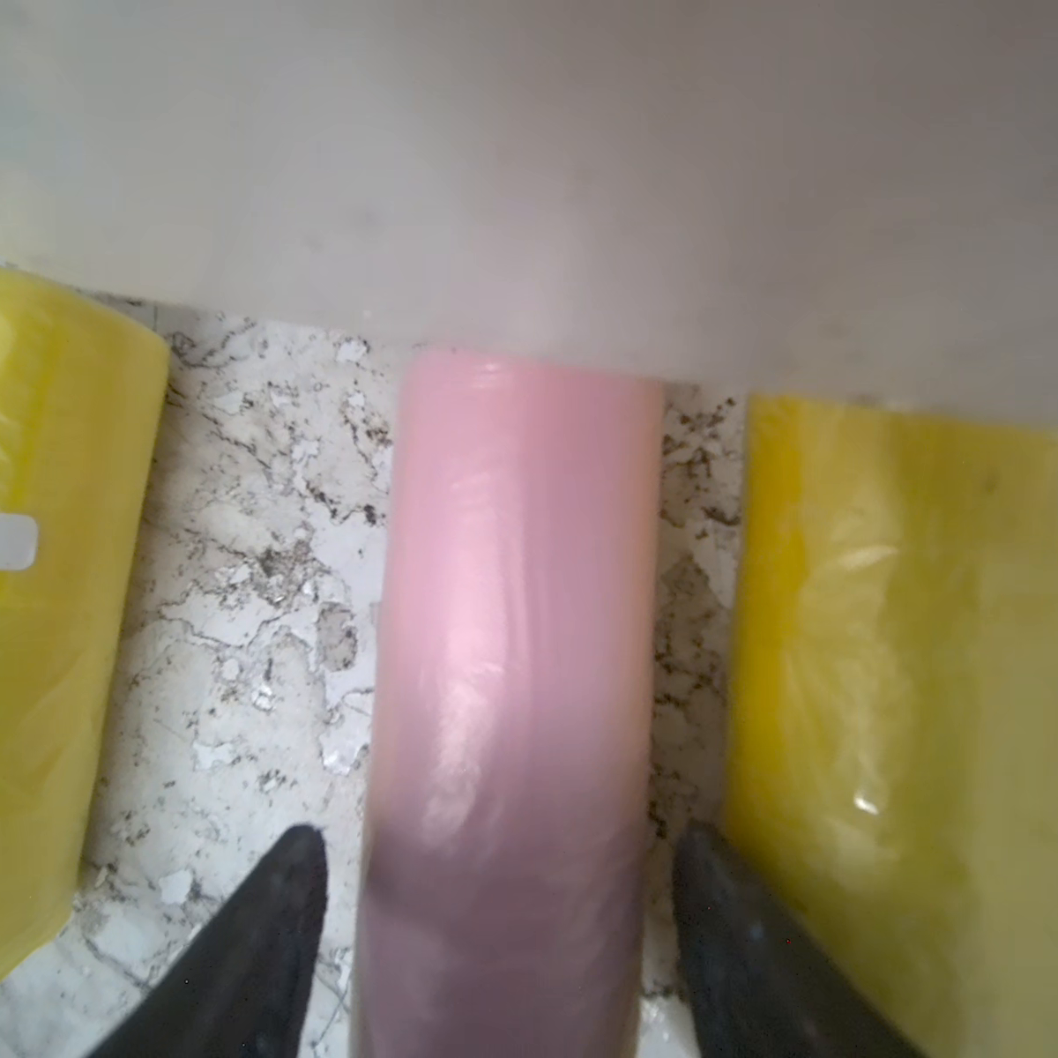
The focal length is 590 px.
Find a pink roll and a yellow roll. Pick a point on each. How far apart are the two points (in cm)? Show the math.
Pink roll: at (517, 619), depth ≈ 8.8 cm
Yellow roll: at (922, 663), depth ≈ 7.9 cm
Gap across the image ≈ 5.4 cm
Depth gap = 8.8 − 7.9 = 0.9 cm
Distance = √(gap across the image² + depth gap²) = √(5.4² + 0.9²) = 5.5 cm
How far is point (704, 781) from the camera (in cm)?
12.1
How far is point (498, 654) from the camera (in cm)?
8.8
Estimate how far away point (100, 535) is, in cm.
12.8
